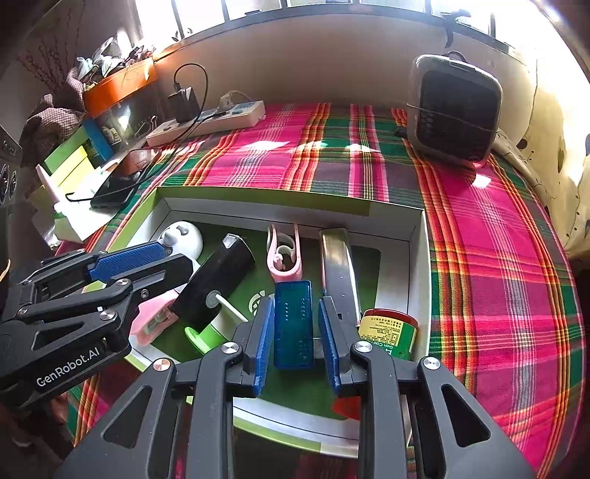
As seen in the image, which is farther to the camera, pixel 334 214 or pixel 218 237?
pixel 218 237

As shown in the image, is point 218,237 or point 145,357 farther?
point 218,237

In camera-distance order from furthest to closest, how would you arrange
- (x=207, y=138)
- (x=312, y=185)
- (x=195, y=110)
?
1. (x=195, y=110)
2. (x=207, y=138)
3. (x=312, y=185)

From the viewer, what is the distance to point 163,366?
0.06 metres

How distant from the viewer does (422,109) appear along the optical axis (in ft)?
0.63

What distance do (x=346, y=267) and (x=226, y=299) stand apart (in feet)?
0.28

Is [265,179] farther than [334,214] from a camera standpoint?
Yes

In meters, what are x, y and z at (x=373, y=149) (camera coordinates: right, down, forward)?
(0.098, -0.120, 0.249)

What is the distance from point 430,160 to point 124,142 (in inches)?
26.08

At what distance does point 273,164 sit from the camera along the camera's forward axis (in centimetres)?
24.9

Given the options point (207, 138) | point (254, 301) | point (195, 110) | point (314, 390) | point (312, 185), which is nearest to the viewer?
point (314, 390)

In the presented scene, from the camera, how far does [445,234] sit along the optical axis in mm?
162

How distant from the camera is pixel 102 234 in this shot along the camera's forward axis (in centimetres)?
22.9

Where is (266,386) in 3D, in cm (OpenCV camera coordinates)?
(-1.6, 8.1, 11.4)

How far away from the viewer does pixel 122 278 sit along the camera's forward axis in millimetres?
87

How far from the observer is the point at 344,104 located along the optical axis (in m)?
0.36

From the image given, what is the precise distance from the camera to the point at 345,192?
205 millimetres

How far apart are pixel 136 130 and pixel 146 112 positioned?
0.06 metres

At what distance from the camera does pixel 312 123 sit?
315mm

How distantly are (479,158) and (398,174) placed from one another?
0.390 ft

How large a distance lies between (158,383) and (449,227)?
22.2 centimetres

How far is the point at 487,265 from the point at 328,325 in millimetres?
155

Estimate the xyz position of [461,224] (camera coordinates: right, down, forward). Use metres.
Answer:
(0.154, -0.021, 0.166)
